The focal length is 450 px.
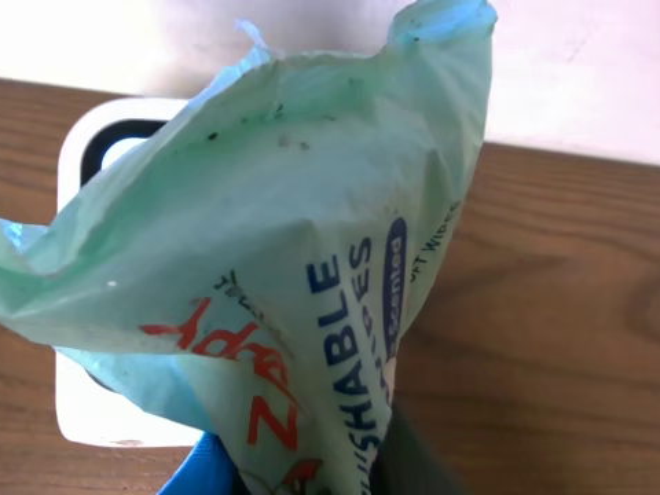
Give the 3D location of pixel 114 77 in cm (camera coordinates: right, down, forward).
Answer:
(-11.3, -8.9, 22.4)

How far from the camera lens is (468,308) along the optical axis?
236 mm

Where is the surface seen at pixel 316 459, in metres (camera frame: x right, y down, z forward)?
(-0.002, 0.029, 0.061)

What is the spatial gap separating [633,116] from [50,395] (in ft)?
1.06

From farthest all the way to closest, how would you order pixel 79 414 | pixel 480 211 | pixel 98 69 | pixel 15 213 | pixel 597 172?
pixel 597 172 → pixel 480 211 → pixel 98 69 → pixel 15 213 → pixel 79 414

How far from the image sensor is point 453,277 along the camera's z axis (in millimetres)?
239

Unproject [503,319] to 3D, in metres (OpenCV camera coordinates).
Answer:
(0.090, 0.037, 0.238)

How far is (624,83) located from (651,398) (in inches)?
6.36

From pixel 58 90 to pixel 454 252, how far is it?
22.6 centimetres

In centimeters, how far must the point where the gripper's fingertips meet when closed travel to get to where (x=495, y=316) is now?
17.1

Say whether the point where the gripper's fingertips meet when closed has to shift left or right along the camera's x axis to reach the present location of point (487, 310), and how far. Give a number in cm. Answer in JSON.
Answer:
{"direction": "right", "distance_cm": 8.9}

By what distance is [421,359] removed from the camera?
22.3cm

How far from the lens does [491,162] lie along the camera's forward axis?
0.867 feet

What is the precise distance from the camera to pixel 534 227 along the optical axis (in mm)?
258

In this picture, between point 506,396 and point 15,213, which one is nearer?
point 15,213

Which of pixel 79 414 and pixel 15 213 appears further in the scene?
pixel 15 213

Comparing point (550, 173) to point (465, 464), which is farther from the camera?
point (550, 173)

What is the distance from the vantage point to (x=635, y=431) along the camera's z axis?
0.774ft

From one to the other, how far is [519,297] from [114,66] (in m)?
0.24

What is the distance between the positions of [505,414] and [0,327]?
23.8 centimetres

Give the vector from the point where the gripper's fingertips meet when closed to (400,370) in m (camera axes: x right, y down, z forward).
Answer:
(0.042, 0.025, 0.124)

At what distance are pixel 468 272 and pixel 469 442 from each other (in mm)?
83

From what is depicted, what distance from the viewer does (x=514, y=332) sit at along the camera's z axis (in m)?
0.24

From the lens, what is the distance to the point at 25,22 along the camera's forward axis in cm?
20.3

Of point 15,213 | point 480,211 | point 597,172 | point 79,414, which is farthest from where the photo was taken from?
point 597,172

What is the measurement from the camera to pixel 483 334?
9.18 inches

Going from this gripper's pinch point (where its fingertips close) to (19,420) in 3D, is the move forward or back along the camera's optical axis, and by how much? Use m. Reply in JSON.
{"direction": "forward", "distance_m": 0.083}
